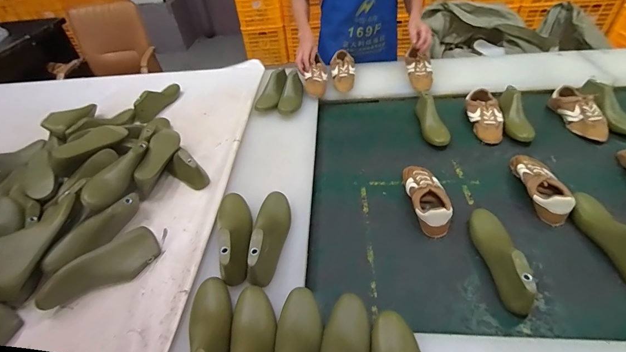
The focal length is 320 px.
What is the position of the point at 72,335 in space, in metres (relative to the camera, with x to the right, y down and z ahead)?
(-0.472, 0.312, 0.620)

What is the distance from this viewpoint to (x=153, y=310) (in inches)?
24.87

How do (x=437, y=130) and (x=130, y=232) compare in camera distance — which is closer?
(x=130, y=232)

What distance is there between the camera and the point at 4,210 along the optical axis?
2.397ft

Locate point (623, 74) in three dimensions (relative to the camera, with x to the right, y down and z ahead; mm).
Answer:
(1088, -358, 1134)

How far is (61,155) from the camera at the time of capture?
0.816 meters

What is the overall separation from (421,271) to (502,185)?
356mm

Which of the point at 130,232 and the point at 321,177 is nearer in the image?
the point at 130,232

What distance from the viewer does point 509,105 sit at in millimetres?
1046

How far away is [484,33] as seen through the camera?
171.1cm

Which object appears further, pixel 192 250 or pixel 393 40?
pixel 393 40

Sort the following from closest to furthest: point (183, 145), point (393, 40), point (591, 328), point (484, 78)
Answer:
point (591, 328)
point (183, 145)
point (484, 78)
point (393, 40)

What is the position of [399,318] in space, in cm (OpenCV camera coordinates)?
(15.0, 24.7, 56.1)

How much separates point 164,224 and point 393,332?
0.582 m

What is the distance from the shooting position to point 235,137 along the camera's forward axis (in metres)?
1.035

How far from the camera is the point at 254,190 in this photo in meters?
0.850

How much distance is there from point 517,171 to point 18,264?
1.173m

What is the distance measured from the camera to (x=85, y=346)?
0.602 m

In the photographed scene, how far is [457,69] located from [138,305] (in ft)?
4.317

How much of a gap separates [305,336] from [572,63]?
137.4 centimetres

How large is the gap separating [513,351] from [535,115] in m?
0.843

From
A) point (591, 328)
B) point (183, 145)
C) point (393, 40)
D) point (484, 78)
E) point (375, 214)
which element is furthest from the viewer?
point (393, 40)

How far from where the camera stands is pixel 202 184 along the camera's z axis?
2.845ft
